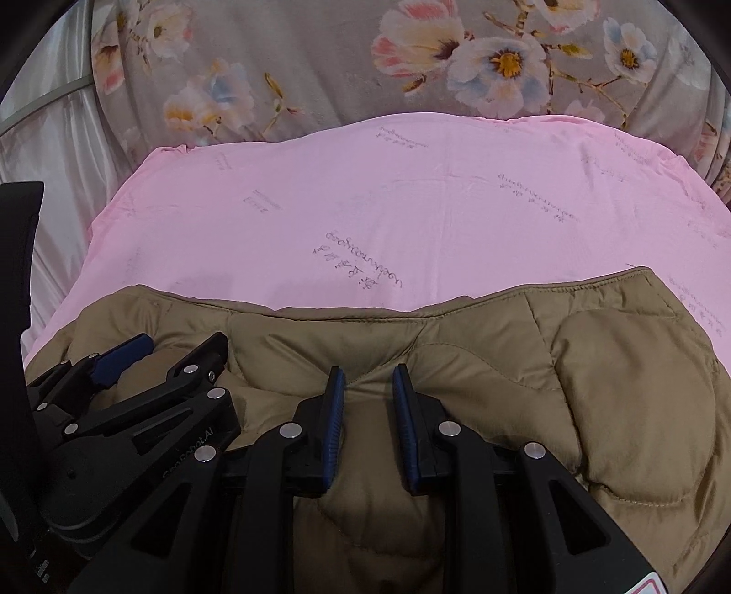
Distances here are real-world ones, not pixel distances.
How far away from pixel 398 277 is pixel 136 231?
0.461 meters

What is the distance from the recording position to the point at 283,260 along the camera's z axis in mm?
243

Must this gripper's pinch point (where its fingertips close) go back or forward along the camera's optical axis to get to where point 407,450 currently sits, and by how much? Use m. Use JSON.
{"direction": "back", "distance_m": 0.056}

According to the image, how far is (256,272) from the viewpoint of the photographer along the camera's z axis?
9.35 inches

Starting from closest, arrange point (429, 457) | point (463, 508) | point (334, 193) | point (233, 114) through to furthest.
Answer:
point (463, 508) → point (429, 457) → point (334, 193) → point (233, 114)

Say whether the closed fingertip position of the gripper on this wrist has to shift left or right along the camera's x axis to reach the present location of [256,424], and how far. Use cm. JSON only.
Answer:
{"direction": "left", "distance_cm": 4.5}

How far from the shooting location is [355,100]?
0.455 m

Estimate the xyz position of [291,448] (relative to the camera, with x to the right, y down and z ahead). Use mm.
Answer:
(-21, 38, 68)

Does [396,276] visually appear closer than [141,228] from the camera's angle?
Yes

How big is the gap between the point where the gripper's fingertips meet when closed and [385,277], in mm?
96

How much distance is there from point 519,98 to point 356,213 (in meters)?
0.468

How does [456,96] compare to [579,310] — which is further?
[456,96]

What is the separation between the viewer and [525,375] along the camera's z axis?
10.1 cm

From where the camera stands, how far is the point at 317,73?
40.2 cm

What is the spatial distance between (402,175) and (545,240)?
0.630 ft

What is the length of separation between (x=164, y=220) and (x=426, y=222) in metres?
0.403

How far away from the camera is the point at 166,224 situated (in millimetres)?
350

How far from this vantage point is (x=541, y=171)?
0.288 metres

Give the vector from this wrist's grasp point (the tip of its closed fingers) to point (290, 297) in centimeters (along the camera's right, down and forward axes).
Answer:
(-5.9, -4.4, 7.7)

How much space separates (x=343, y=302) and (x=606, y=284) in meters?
0.175

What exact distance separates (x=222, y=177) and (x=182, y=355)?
0.410 metres

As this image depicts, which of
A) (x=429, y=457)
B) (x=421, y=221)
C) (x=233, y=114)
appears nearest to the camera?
(x=429, y=457)

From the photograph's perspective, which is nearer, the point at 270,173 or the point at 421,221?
the point at 421,221

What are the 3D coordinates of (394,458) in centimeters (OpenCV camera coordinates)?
(0.9, 4.9, 8.3)

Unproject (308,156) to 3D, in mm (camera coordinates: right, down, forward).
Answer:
(-99, -252, 417)

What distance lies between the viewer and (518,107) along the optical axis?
1.343 feet

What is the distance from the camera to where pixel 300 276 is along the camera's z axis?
0.222m
